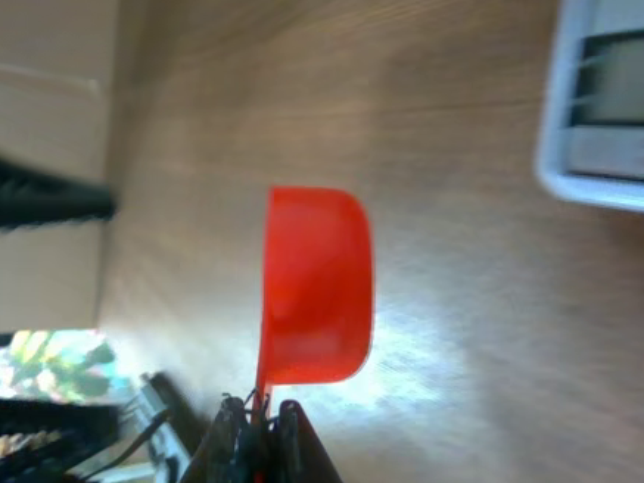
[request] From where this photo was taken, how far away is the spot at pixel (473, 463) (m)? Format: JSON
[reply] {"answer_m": 0.193}
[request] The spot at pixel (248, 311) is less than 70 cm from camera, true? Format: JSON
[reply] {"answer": true}
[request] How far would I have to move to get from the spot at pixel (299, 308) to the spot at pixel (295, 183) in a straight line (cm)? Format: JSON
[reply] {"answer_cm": 20.3}
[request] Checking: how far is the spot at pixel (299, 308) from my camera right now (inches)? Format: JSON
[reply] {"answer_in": 4.3}
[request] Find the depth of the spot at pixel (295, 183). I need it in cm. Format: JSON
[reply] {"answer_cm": 30.5}
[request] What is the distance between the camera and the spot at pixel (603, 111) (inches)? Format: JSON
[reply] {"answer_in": 5.7}
